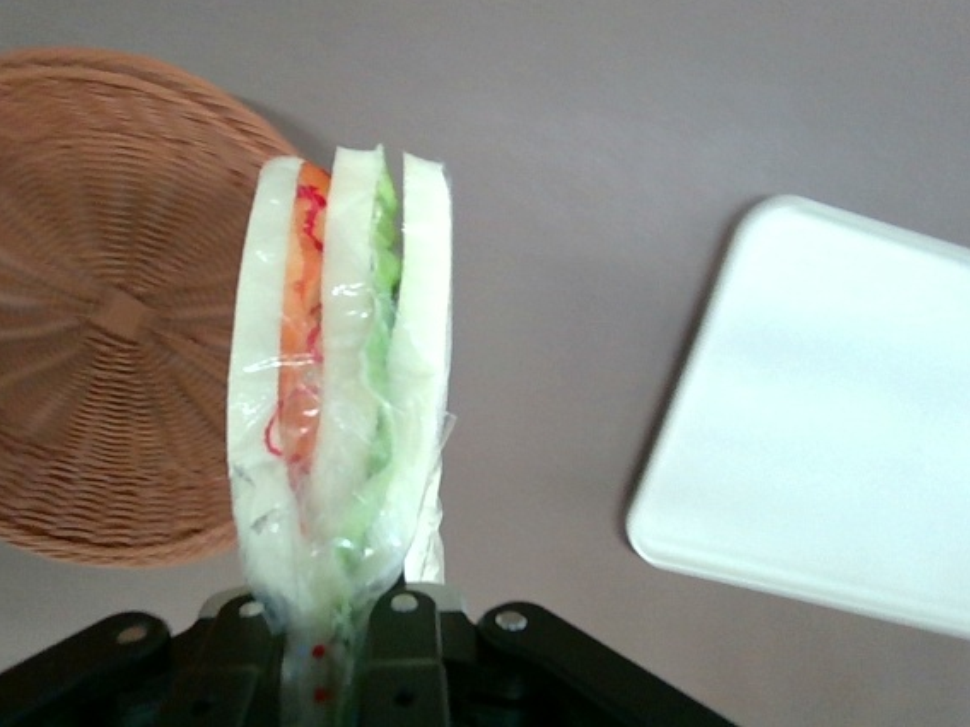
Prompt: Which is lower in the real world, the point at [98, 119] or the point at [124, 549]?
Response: the point at [98, 119]

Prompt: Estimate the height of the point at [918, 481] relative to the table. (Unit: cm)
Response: 0.0cm

